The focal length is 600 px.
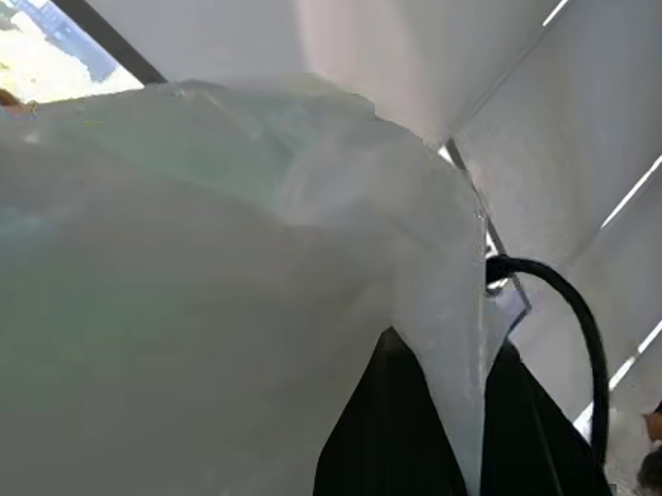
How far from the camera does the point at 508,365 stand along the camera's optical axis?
0.236ft

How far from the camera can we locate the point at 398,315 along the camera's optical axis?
8.1cm

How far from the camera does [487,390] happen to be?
70 millimetres

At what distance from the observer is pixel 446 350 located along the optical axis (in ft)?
0.243

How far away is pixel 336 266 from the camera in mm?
107

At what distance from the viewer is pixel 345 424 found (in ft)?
0.235

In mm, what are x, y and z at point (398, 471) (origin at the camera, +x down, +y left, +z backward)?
(24, -7, -61)

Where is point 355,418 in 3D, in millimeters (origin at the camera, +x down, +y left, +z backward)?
(21, -3, -71)

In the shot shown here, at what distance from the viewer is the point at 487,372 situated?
7.1 cm

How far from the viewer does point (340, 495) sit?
6.3cm

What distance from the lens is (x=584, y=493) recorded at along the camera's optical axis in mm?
59
